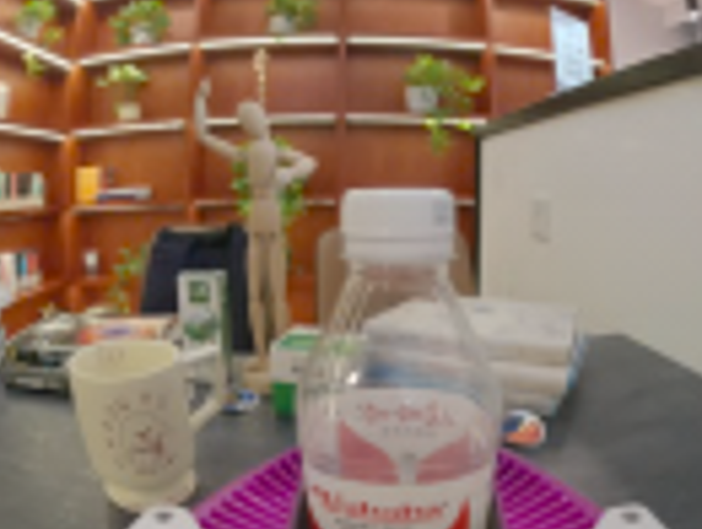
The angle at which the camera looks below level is 9 degrees.
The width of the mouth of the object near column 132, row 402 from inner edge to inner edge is 8.4 centimeters.
